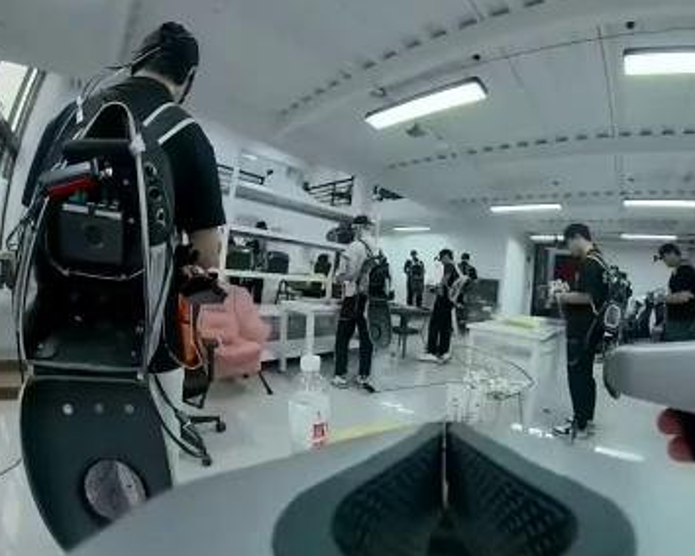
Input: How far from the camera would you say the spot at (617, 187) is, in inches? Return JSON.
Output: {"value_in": 125.6}
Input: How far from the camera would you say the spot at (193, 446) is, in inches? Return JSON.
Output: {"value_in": 64.7}
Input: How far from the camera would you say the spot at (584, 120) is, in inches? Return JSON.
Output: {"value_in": 83.9}
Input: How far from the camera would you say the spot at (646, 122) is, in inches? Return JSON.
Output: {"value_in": 68.0}
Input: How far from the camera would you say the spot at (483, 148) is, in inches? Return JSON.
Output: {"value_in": 130.5}
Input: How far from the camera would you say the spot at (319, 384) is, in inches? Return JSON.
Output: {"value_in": 18.0}
